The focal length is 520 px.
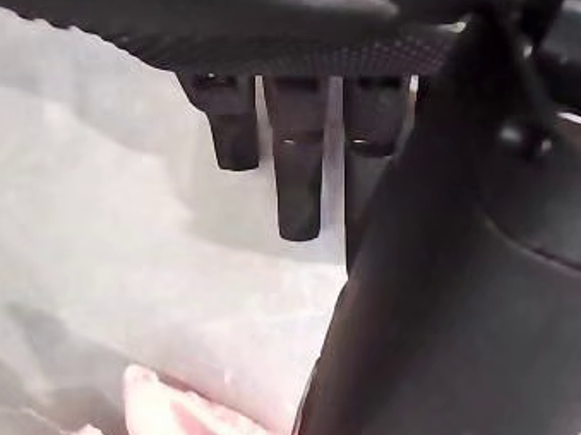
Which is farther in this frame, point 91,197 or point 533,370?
point 91,197

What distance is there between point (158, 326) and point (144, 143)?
0.08 metres

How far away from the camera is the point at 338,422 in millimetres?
74

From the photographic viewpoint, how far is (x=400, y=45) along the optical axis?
6.6 centimetres

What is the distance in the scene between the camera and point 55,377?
0.29 m

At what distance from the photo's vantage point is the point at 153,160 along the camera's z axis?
0.714 feet

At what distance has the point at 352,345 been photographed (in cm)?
7.1

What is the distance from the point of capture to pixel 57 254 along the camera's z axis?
0.863ft

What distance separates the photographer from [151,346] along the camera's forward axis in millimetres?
242

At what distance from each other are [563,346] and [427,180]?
0.02 m

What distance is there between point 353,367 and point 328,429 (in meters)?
0.01

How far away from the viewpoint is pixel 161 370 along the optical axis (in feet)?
0.80

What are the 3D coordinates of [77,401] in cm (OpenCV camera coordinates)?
(-10.6, 9.3, 28.1)

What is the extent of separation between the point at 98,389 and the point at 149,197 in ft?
0.36

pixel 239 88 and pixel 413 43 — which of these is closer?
pixel 413 43

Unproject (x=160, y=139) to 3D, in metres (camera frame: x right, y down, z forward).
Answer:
(-0.050, -0.031, 0.214)

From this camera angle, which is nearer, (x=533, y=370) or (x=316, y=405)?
(x=533, y=370)

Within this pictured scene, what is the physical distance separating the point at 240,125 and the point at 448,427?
0.401ft

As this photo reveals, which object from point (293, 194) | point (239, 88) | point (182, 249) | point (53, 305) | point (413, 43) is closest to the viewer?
point (413, 43)

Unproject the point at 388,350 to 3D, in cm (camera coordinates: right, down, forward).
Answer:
(1.2, 1.6, 6.3)

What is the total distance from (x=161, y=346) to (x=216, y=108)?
0.416 ft

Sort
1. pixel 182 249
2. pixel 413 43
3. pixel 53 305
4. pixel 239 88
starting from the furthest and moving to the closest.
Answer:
pixel 53 305, pixel 182 249, pixel 239 88, pixel 413 43

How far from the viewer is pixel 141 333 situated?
0.24 metres
